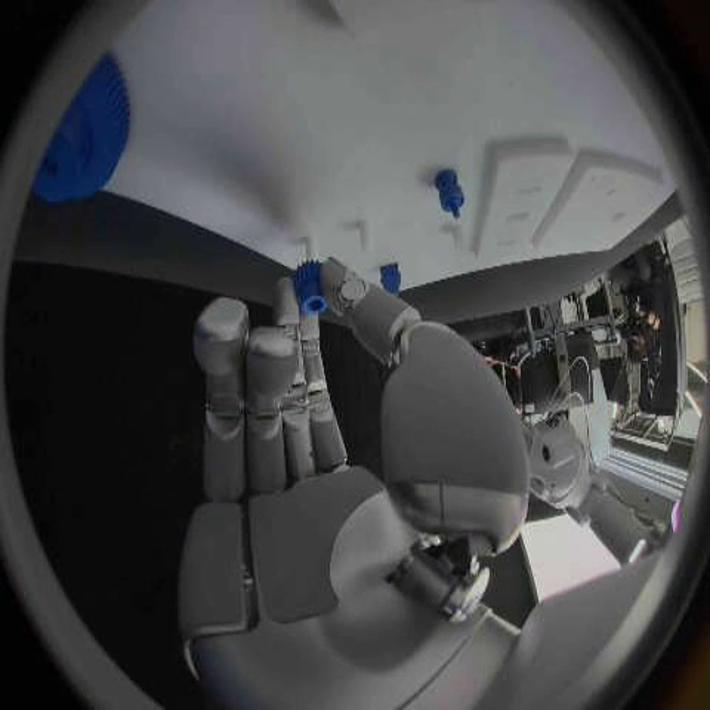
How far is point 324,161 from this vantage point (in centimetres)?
8.0

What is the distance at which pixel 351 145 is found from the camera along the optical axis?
73mm

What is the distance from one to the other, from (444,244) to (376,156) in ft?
0.356

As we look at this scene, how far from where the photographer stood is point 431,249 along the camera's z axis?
0.548 feet

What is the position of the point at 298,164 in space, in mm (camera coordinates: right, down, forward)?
(-25, -74, 79)

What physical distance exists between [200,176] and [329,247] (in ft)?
0.339

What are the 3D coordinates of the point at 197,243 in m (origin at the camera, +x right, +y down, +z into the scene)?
(-0.111, -0.065, 0.112)

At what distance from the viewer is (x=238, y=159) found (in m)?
0.066

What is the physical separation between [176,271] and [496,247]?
297 millimetres

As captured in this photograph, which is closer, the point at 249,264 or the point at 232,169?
the point at 232,169

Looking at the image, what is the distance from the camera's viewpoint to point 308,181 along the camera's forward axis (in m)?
0.089

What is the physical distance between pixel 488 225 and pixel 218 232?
0.193 meters

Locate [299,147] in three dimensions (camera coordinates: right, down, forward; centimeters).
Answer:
(-2.2, -7.5, 7.0)

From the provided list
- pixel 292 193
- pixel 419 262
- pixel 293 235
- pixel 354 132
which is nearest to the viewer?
pixel 354 132

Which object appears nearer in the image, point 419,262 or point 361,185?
point 361,185

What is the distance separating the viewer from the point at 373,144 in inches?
2.86

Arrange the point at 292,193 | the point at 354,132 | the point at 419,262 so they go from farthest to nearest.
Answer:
the point at 419,262 → the point at 292,193 → the point at 354,132

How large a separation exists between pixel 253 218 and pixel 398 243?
11.4 centimetres

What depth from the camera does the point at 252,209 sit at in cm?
9.7

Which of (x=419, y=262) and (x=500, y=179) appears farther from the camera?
(x=419, y=262)

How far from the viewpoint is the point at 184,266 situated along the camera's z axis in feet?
0.435

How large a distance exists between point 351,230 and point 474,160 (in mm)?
89

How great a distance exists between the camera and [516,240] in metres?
0.134
